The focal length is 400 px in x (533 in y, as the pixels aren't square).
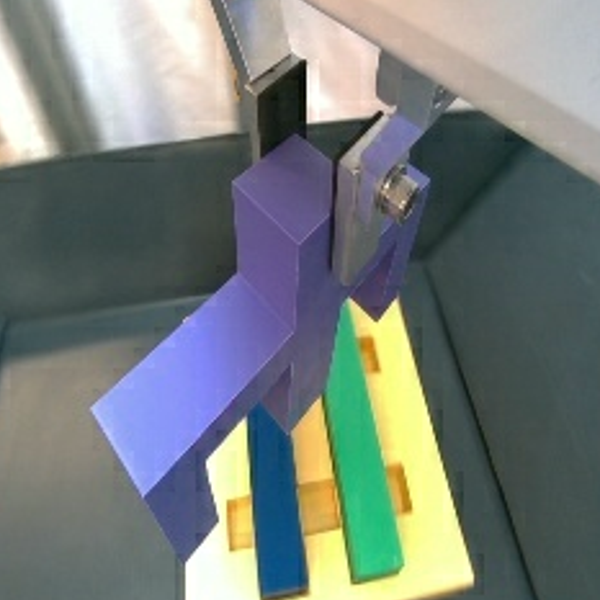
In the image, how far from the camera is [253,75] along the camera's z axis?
135 millimetres

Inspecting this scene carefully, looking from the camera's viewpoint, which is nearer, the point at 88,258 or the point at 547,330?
the point at 547,330

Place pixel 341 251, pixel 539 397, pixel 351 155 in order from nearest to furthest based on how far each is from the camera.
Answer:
pixel 351 155
pixel 341 251
pixel 539 397

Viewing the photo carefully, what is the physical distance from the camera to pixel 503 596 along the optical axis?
14.36 inches

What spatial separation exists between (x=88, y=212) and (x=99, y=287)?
80 mm

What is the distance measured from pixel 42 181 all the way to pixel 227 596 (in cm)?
34.2

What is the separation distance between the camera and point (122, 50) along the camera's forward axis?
46.1 centimetres

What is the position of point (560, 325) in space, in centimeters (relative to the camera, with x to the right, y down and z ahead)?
(25.2, 1.9, 39.1)

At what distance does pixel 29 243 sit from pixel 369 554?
1.356 ft

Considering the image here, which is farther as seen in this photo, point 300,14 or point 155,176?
point 300,14

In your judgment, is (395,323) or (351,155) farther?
(395,323)

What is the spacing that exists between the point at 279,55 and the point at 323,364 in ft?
0.350

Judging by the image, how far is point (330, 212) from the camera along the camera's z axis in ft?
0.444

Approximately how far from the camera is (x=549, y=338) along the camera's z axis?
0.395 meters

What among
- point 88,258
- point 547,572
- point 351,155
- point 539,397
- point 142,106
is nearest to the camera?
point 351,155

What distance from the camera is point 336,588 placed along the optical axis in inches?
12.46

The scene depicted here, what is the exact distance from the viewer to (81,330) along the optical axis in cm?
47.8

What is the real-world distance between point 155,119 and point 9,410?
12.28 inches

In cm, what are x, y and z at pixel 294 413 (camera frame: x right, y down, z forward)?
(-0.3, 4.2, 20.0)

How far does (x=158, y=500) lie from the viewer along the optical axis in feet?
0.426

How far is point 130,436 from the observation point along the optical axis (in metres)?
0.130

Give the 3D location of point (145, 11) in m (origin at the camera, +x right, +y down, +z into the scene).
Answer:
(-0.171, -0.239, 0.439)

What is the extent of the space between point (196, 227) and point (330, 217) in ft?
1.144
